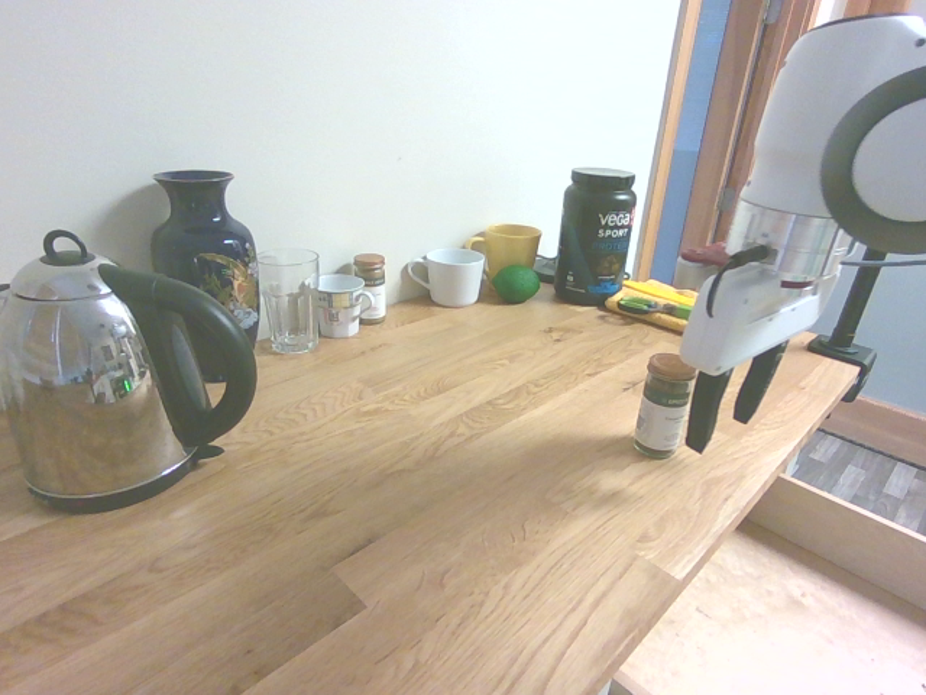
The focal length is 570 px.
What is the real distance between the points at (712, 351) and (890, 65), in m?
0.22
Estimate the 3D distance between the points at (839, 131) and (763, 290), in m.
0.13
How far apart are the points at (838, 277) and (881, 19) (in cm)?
22.4
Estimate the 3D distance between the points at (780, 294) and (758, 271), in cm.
4.0
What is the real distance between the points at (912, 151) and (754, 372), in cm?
29.5
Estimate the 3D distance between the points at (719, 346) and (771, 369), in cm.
15.3
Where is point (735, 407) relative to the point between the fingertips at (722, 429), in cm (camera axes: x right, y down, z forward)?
2.6, -1.8, 2.7
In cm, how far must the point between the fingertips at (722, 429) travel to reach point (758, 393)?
5.2
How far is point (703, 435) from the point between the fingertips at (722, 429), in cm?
5.2
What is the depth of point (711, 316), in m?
0.43
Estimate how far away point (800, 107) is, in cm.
40.3
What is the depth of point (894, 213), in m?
0.31
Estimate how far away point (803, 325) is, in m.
0.53
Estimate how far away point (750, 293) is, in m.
0.42
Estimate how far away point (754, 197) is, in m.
0.45
